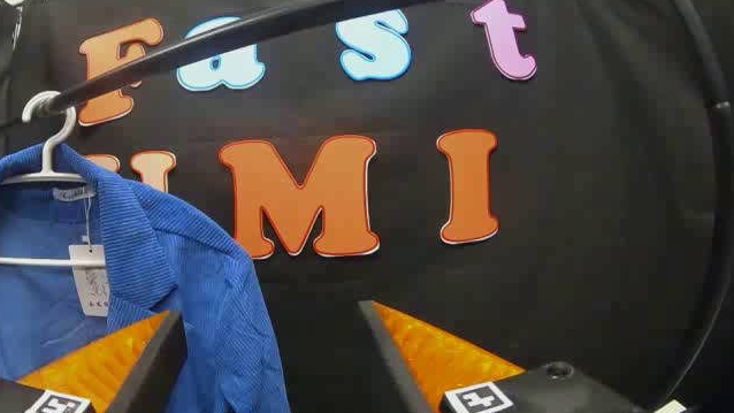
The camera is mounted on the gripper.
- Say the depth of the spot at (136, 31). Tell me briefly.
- Around 81.2 centimeters.
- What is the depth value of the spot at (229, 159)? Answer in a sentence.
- The depth is 84.1 centimeters.
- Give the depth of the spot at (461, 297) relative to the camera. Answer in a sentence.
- It's about 94.4 centimeters away.
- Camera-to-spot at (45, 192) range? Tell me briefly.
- Close to 27.3 centimeters.
